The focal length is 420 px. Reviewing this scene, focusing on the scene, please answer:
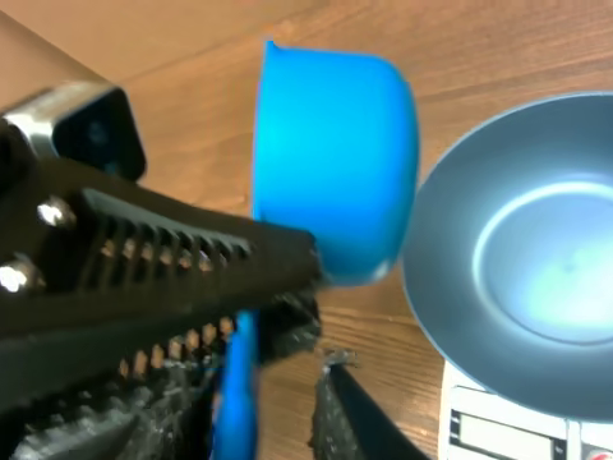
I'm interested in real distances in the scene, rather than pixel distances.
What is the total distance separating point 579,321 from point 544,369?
0.140 ft

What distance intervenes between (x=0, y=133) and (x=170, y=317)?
0.069 meters

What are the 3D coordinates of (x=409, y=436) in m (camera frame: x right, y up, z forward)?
(0.078, -0.159, 0.326)

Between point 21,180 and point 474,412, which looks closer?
point 21,180

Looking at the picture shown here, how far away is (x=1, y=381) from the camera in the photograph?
69 mm

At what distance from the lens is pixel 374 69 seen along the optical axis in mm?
121

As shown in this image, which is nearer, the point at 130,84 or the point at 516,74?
the point at 516,74

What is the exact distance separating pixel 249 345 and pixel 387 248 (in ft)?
0.176

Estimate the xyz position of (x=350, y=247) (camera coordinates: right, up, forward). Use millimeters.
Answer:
(12, -5, 118)

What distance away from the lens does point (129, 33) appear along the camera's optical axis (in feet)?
2.024

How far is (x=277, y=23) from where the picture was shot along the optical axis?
55.9 centimetres

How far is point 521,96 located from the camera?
0.358 m

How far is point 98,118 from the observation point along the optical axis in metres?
0.148

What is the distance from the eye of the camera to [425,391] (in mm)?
329

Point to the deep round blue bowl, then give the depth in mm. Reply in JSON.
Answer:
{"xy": [556, 256], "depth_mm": 282}

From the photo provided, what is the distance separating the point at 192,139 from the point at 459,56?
1.197 ft

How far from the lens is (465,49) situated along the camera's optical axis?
0.399 m

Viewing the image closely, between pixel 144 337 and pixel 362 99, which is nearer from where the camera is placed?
pixel 144 337
